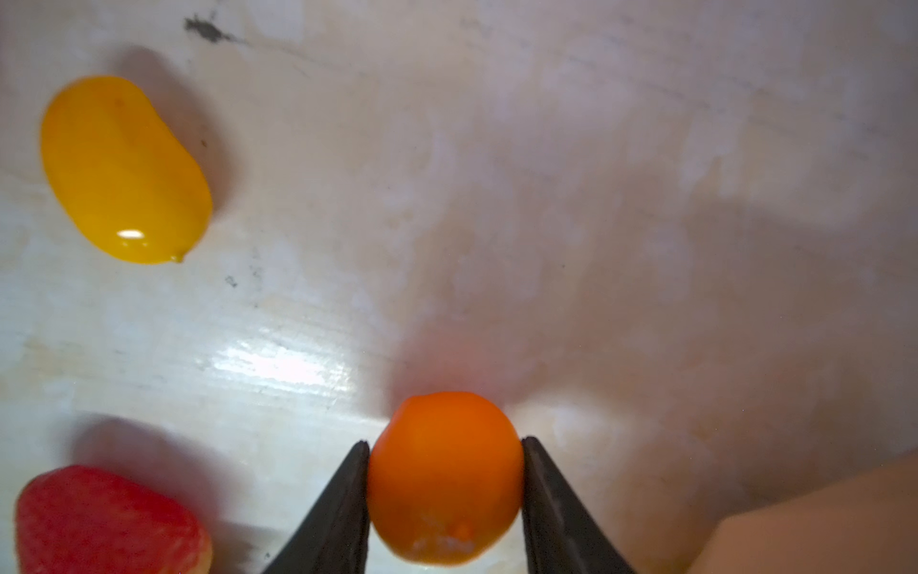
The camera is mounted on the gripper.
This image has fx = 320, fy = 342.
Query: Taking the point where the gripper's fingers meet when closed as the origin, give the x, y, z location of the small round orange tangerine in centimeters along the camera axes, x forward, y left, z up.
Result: (-1.9, 0.1, 0.7)
